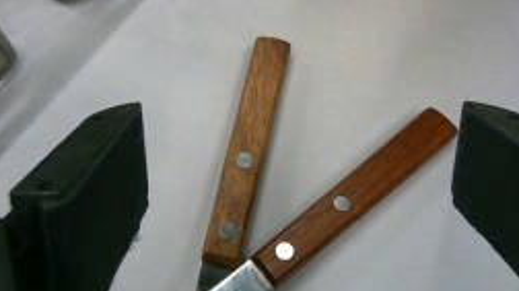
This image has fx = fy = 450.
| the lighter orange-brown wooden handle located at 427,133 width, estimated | 1.4cm |
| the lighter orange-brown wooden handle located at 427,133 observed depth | 17.8cm |
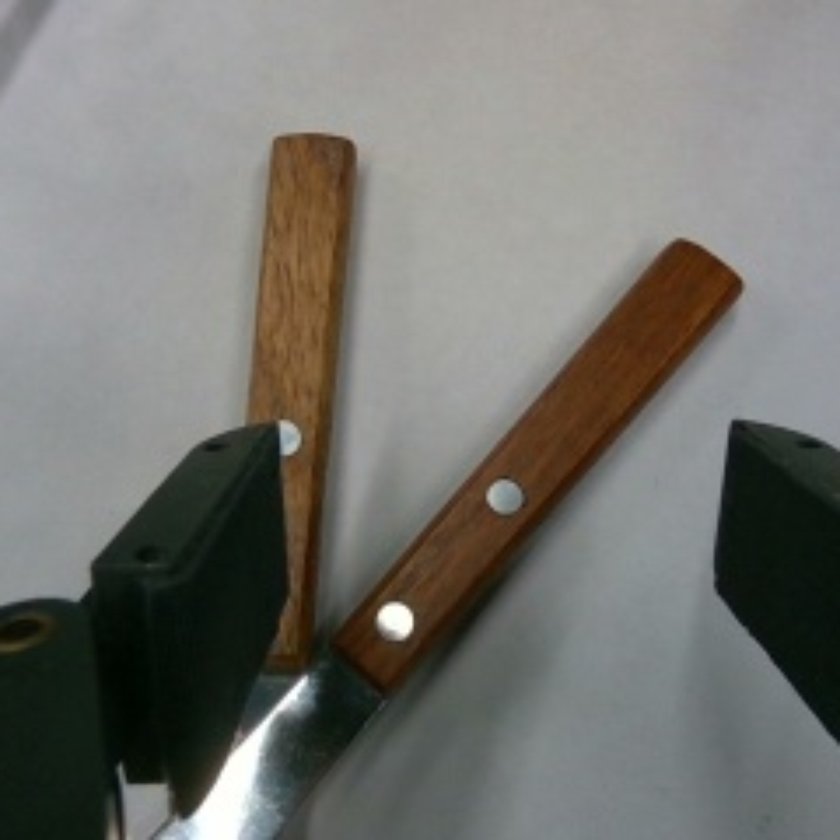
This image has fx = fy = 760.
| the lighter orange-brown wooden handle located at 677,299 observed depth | 13.7cm |
